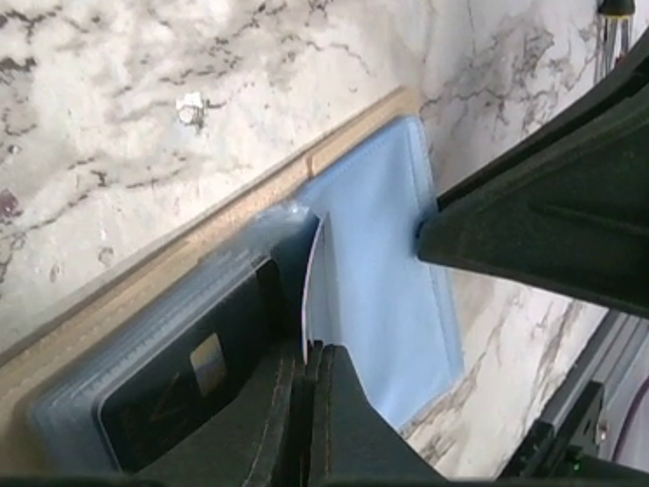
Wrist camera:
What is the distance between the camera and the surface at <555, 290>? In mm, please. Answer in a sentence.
In camera coordinates, the surface at <555, 290> has a depth of 201 millimetres.
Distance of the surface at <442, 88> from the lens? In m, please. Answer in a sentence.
Along the camera's viewing axis, the surface at <442, 88> is 0.231 metres out.
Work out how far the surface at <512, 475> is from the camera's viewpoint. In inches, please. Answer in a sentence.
In this image, the depth of the surface at <512, 475> is roughly 14.0 inches.
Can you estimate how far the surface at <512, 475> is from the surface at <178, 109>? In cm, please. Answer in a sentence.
The distance separating the surface at <178, 109> and the surface at <512, 475> is roughly 29.5 centimetres.
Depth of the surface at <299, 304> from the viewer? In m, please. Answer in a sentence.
The distance between the lens and the surface at <299, 304> is 0.162 metres.
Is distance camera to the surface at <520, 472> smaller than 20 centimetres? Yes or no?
no
